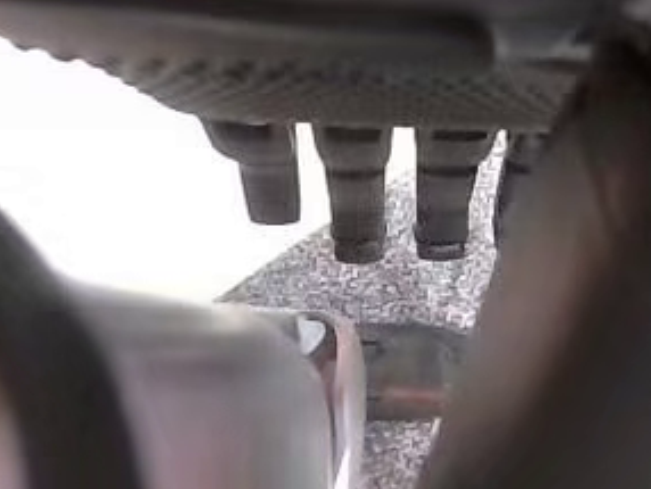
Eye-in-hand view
the spot at pixel (96, 385) depth value:
3.7in
camera-to-spot at pixel (217, 458) distance:
4.4in
the spot at pixel (110, 435)–the spot at pixel (217, 458) distance:
1.0in
